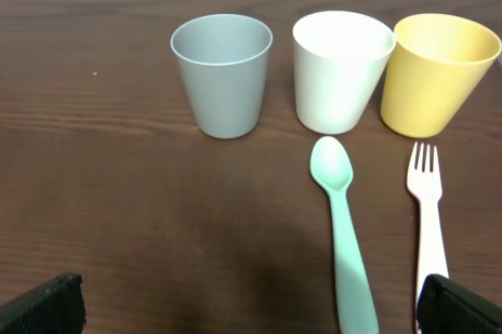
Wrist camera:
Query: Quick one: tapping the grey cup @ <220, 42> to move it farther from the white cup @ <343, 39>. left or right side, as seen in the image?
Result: right
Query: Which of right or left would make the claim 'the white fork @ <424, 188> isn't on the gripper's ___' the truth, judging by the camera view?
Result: left
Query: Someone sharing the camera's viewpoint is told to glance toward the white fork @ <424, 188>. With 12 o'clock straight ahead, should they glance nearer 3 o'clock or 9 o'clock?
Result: 3 o'clock
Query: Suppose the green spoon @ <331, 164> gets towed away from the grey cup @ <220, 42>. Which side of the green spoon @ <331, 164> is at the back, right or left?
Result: left
